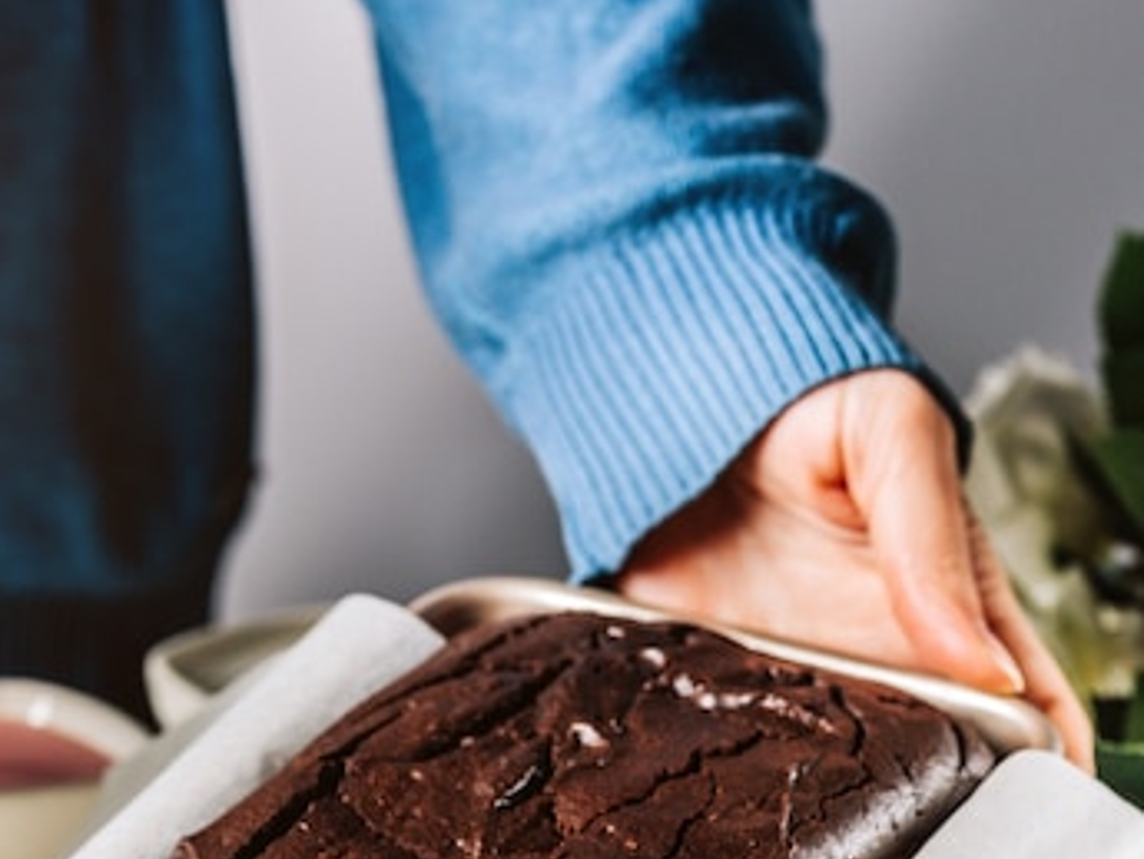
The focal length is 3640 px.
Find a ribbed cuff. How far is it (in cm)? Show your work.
Location: (698, 353)
Endpoints: (545, 469), (880, 213)
Size in the image = sqrt((880 - 545)**2 + (469 - 213)**2) = 422 px
Actual size ~ 10.8 cm
Depth = focal length * actual size / size in the image = 3640 * 10.8 / 422 = 93.2 cm
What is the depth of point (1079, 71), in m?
1.189
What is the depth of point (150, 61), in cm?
114.0
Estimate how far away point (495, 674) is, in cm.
82.0
